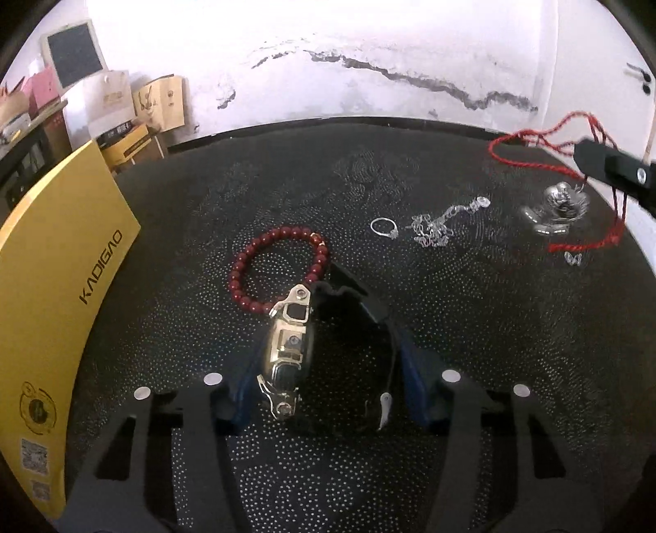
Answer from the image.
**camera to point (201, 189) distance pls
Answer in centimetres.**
about 23.4 centimetres

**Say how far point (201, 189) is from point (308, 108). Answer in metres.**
about 1.287 metres

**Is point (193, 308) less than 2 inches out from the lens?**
no

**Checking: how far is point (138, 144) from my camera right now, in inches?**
about 35.1 inches

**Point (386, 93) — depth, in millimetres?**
about 1149 millimetres

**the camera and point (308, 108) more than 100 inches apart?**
no

